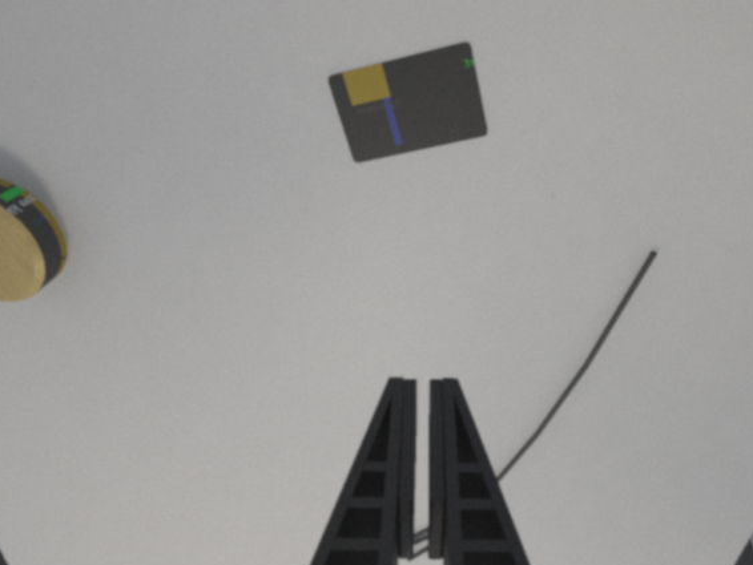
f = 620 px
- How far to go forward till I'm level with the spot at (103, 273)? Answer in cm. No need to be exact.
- 32 cm.
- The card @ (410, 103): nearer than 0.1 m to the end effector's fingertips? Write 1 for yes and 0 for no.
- 0
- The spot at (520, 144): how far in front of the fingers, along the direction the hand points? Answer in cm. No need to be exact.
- 28 cm.
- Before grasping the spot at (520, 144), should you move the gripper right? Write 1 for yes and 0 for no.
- 1
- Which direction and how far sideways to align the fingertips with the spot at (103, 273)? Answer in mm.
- Left 242 mm.
